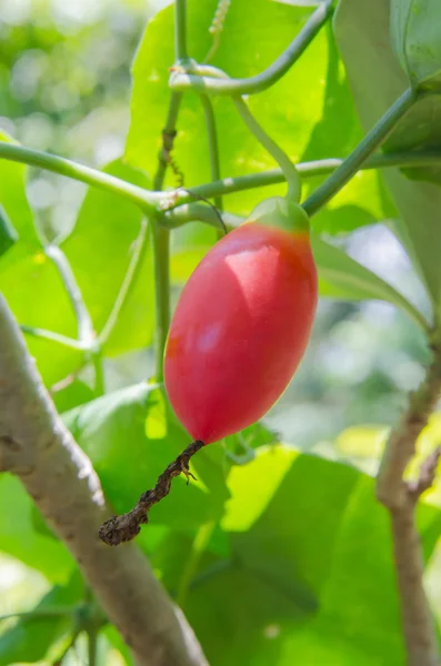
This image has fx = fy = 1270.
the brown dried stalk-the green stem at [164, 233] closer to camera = The brown dried stalk.
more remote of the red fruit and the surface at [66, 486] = The surface at [66, 486].
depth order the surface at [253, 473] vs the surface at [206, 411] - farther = The surface at [253, 473].
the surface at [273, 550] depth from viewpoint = 38.9 centimeters.
